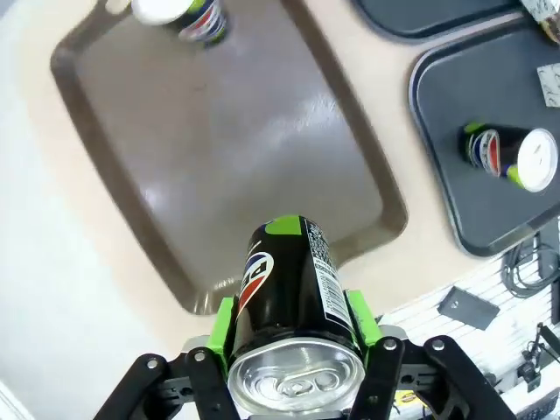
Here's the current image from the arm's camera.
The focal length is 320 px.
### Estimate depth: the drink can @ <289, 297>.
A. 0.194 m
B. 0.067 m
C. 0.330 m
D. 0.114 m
D.

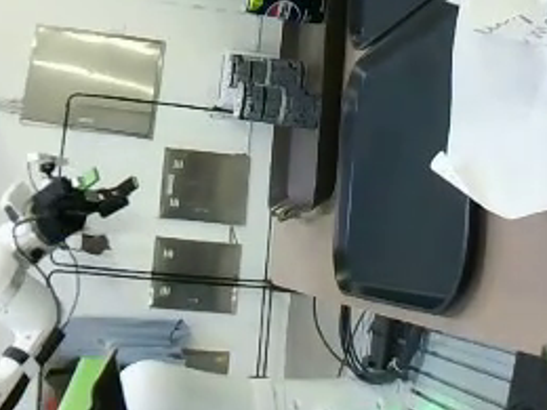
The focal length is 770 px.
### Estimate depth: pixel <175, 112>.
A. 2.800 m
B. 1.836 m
A.

